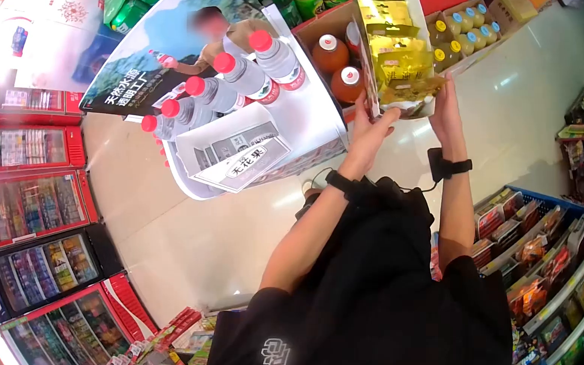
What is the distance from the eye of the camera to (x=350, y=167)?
35.3cm

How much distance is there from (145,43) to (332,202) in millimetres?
368

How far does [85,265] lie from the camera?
1.687 m

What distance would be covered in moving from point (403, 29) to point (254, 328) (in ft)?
1.738

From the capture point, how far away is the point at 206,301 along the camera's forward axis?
182.9 centimetres

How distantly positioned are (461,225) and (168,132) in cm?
62.8

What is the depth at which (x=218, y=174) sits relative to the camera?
413mm

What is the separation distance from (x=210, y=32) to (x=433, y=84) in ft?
1.163

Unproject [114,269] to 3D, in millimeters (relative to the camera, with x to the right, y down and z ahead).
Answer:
(-2130, 1095, 2025)

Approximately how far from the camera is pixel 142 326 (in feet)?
5.934

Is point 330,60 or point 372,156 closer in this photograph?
point 372,156

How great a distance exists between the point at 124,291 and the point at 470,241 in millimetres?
3075

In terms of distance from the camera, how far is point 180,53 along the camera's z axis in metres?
0.281

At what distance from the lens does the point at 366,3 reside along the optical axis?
0.335m

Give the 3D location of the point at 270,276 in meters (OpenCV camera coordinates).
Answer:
(-0.035, 0.158, 0.360)

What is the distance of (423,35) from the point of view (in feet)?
0.931

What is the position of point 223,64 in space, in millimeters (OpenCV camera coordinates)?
(-103, -180, 305)

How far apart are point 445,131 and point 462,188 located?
110 mm

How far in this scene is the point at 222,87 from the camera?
0.406 m
